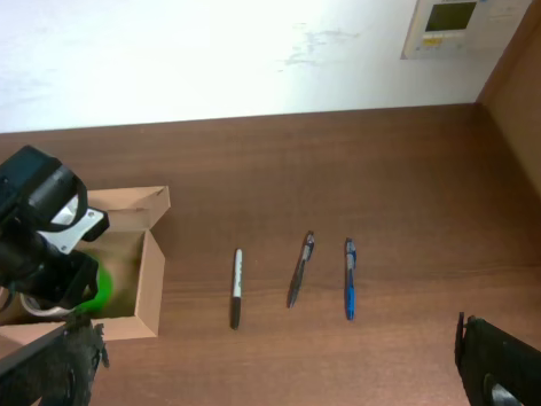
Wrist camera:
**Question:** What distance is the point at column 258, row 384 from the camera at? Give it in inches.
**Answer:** 20.8 in

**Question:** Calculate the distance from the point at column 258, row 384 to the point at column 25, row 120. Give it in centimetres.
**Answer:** 72.4 cm

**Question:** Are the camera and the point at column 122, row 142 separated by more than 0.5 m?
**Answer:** Yes

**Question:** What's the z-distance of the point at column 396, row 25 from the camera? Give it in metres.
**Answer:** 0.684 m

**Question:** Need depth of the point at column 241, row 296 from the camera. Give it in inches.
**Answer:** 23.7 in

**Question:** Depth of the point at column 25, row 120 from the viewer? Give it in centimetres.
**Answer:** 80.5 cm

